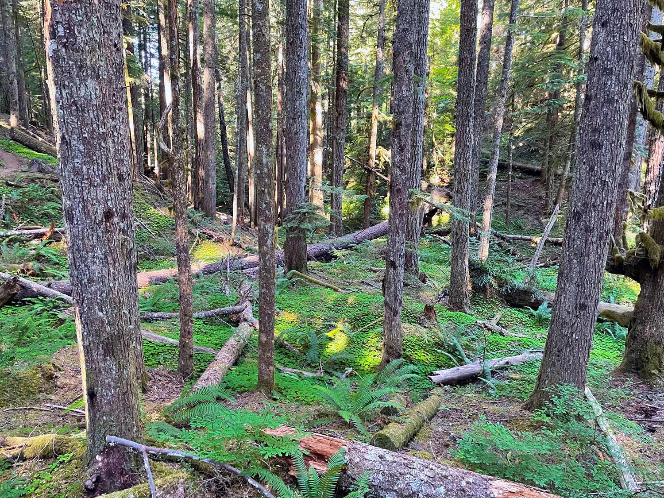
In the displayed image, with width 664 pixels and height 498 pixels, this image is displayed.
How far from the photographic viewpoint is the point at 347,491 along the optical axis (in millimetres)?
3186

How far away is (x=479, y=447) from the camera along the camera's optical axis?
3.83 meters

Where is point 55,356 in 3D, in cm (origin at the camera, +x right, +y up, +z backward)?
(-394, -153, -517)

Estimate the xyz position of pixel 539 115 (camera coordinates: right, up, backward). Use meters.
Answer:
(11.77, 7.57, -20.55)

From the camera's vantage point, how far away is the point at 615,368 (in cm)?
659

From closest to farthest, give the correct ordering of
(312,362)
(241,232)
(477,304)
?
(312,362)
(477,304)
(241,232)

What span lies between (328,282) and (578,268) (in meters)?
6.40

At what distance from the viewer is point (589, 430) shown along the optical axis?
13.3 ft

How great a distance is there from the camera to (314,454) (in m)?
3.38

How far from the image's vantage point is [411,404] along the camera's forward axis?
5488 millimetres

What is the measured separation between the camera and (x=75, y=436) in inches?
130

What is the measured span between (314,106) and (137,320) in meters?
11.8

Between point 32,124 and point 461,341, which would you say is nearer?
point 461,341

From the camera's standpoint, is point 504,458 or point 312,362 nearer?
point 504,458

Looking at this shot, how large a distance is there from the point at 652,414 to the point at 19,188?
670 inches

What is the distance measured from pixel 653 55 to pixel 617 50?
205 centimetres

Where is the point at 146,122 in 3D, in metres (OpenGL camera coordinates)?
(-14.04, 9.60, -27.50)

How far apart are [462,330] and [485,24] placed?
9951 millimetres

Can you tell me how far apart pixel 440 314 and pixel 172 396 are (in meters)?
6.35

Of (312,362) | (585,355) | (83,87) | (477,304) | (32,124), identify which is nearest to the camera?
(83,87)

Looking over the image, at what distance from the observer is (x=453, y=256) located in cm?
930

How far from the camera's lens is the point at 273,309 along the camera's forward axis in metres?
4.86

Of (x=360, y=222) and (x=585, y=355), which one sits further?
(x=360, y=222)
